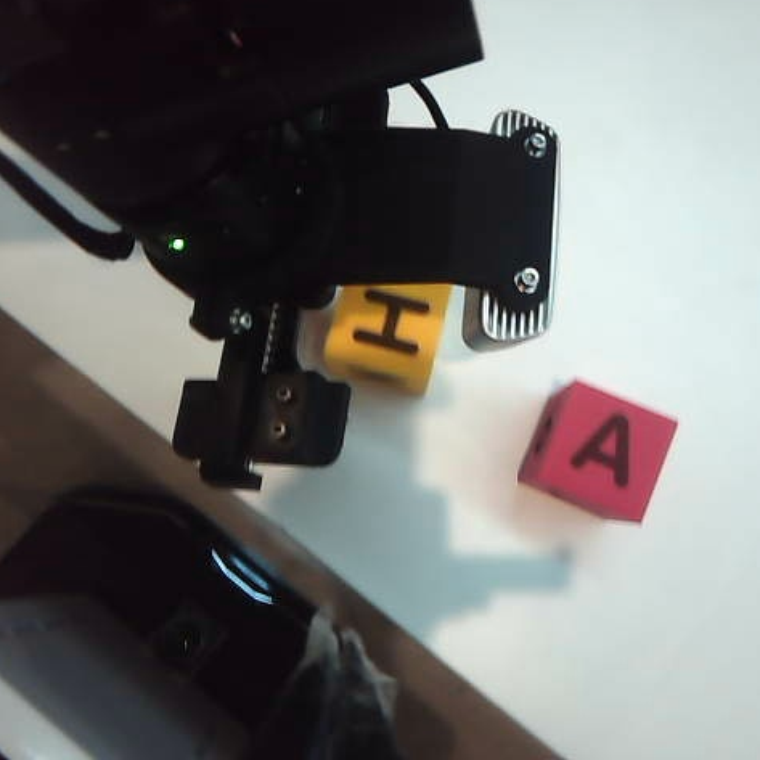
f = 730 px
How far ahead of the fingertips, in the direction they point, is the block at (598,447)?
20.2 cm.
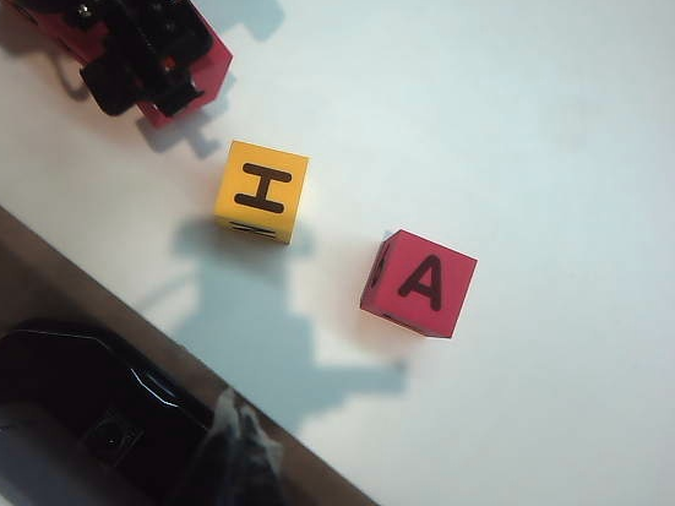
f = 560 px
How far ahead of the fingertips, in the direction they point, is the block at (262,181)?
24.1 cm.
